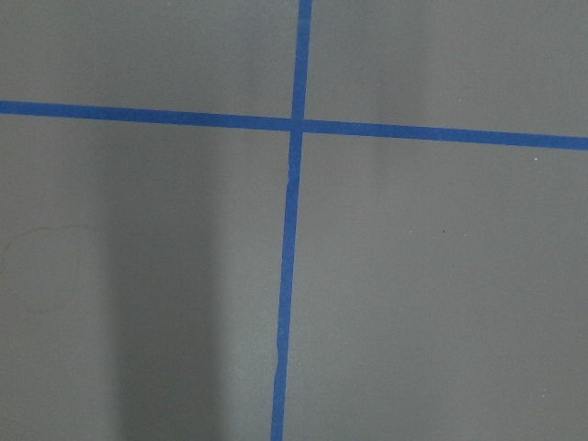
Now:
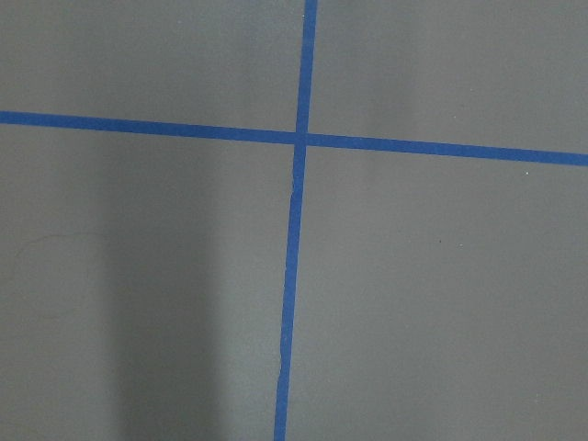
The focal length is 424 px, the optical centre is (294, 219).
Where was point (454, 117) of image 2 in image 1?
[459, 100]
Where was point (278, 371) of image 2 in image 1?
[275, 366]
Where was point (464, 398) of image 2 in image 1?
[469, 394]
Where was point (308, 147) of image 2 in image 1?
[304, 134]
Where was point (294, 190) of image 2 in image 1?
[290, 179]
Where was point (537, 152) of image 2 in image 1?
[547, 138]
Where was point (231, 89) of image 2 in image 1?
[224, 74]
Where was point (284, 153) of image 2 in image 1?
[279, 141]
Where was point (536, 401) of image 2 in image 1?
[544, 399]
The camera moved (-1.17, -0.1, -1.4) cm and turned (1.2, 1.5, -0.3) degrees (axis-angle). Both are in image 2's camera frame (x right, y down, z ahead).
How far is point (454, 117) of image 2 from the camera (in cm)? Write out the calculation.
Same point in image 1: (459, 100)
Lens distortion: small
Without the rotation = (459, 100) rotated by (-1.2, -1.5, 0.3) degrees = (446, 111)
Shift in x = 446 - 454 = -8 px, too small to triangulate
Depth ≈ 36.1 cm
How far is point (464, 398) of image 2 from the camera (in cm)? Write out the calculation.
Same point in image 1: (469, 394)
Lens distortion: small
Without the rotation = (469, 394) rotated by (-1.2, -1.5, 0.3) degrees = (457, 403)
Shift in x = 457 - 464 = -7 px, too small to triangulate
Depth ≈ 38.1 cm
